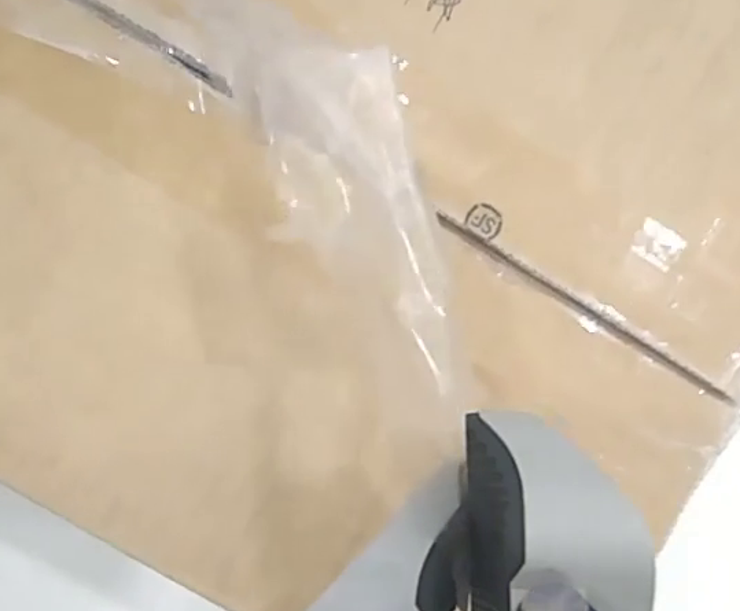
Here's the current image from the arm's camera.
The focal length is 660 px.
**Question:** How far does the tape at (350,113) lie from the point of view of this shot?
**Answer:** roughly 19.3 centimetres

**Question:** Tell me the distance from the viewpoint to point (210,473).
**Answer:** roughly 17.9 centimetres

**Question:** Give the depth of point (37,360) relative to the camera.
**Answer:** roughly 18.6 centimetres

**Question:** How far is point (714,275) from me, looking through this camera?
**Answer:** roughly 18.1 centimetres

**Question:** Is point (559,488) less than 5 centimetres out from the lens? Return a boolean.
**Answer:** false

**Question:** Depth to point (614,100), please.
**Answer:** roughly 19.2 centimetres

